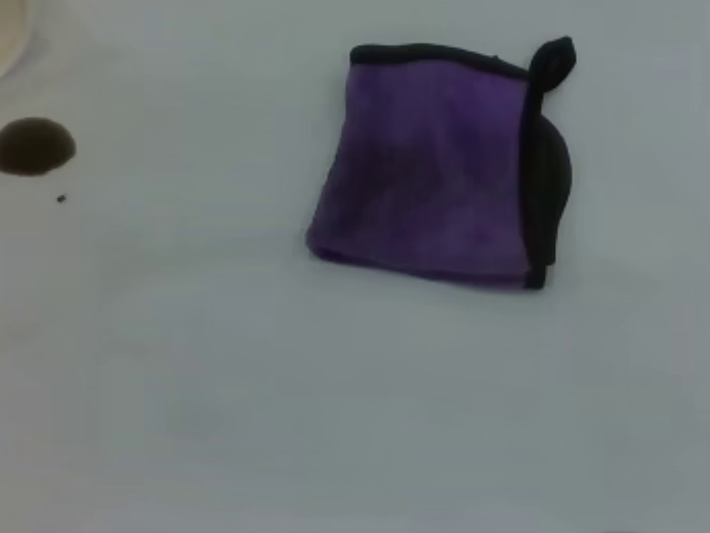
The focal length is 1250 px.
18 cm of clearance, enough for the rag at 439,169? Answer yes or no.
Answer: Yes
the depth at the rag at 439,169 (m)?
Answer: 0.579
